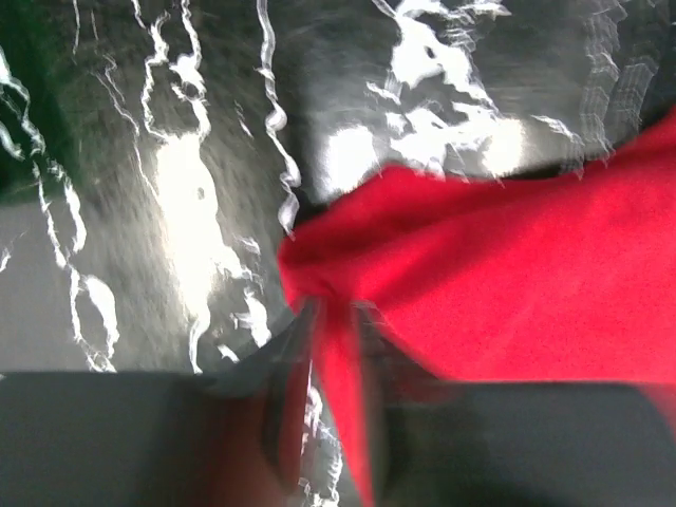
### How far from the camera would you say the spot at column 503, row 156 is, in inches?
7.4

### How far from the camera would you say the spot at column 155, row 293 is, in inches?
7.5

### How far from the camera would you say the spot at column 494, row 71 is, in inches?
6.8

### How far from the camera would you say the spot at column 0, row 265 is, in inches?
6.9

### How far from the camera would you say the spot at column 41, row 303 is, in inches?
7.3

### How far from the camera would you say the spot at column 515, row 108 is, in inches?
7.1

